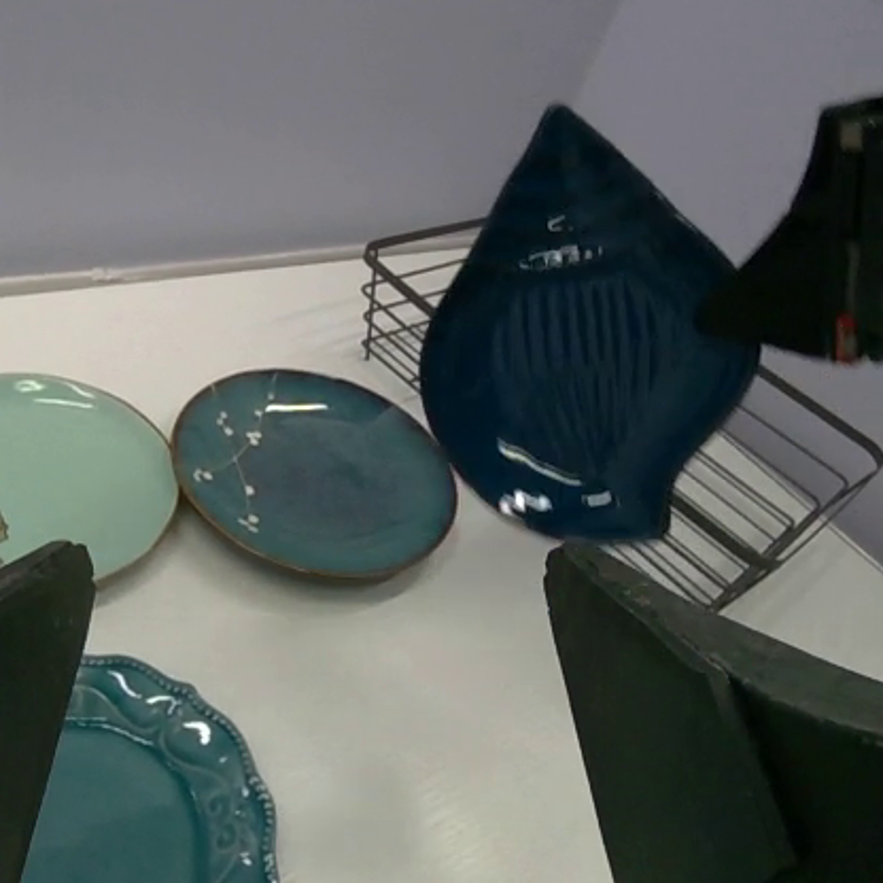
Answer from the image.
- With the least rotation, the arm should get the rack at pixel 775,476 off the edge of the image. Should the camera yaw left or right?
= left
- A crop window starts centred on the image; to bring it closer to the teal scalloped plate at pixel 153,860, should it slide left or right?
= left
